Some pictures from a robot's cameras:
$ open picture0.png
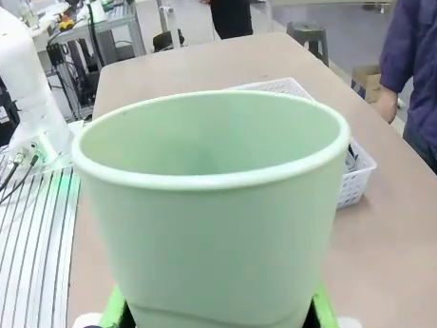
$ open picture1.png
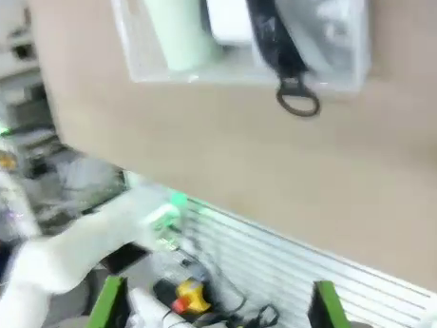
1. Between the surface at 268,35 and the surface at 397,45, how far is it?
Just about 4.0 in.
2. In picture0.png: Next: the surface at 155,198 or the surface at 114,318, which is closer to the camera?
That's the surface at 155,198.
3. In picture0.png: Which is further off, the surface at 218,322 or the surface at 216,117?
the surface at 216,117
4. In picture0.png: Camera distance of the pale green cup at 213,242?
The camera is 2.7 in from the pale green cup at 213,242.
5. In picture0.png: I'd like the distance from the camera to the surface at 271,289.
Roughly 3.1 in.
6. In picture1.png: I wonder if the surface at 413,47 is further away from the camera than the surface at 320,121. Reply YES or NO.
NO
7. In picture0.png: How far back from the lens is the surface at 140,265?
3.0 in, roughly.
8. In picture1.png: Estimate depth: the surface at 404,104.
Approximately 9.6 in.
